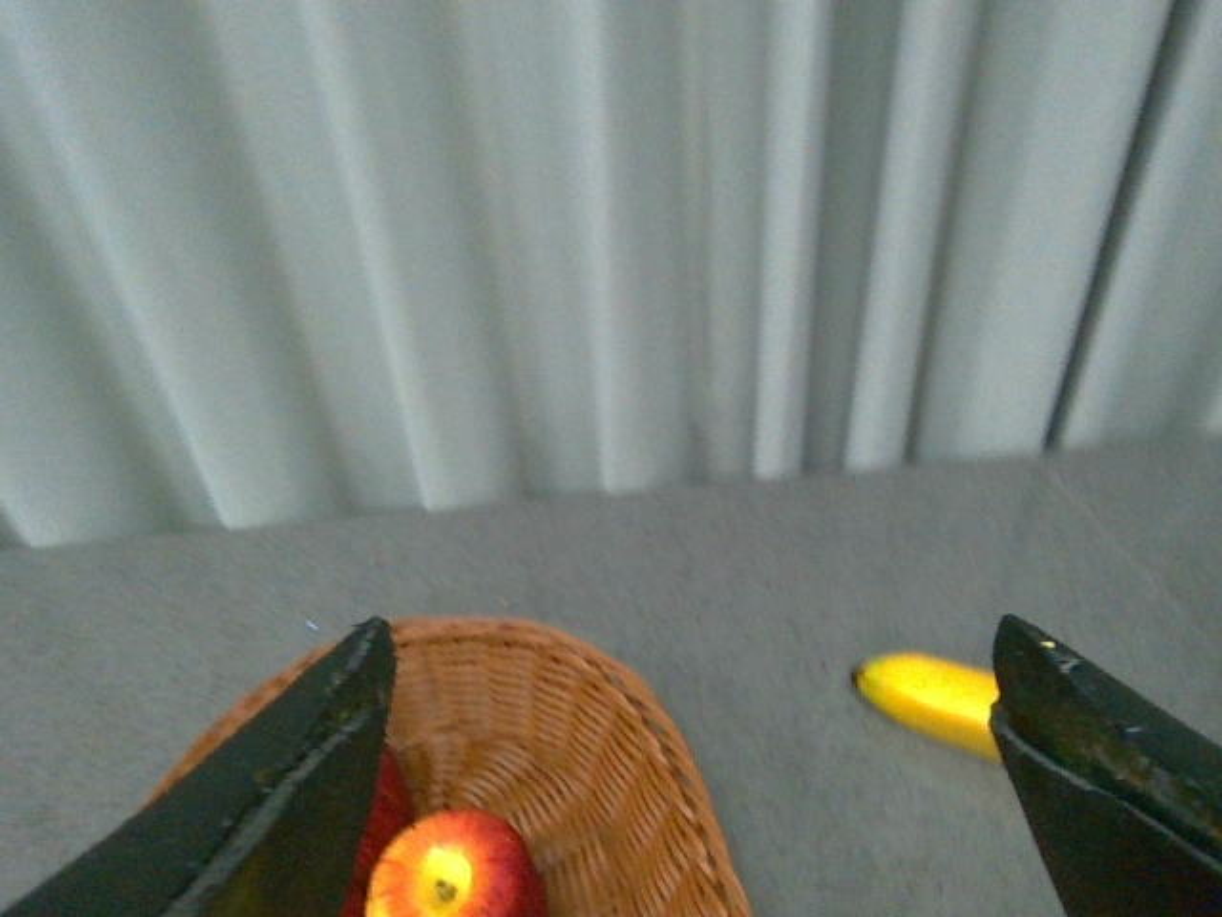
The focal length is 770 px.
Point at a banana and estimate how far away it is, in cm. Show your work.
Location: (940, 698)
Edge pixels: (920, 731), (946, 661)
Apparent size = sqrt((946 - 920)**2 + (731 - 661)**2) = 75 px
Real size ~ 3.8 cm
Distance = focal length * real size / apparent size = 770 * 3.8 / 75 = 39.0 cm
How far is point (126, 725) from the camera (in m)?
0.44
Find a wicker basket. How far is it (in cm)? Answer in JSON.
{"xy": [520, 725], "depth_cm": 38.8}
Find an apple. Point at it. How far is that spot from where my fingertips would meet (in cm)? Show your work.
Where the fingertips would meet: at (676, 630), depth ~ 10.2 cm
Apple: at (461, 864), depth ~ 28.2 cm
Forward = object depth - fingertip depth = 28.2 - 10.2 = 18.0 cm
Right of the fingertips ~ -6.4 cm
Down from the fingertips ~ 12.5 cm
Straight-line distance = sqrt(forward**2 + right**2 + down**2) = sqrt(18.0**2 + (-6.4)**2 + 12.5**2) = 22.8 cm
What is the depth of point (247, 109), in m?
0.47
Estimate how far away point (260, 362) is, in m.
0.54
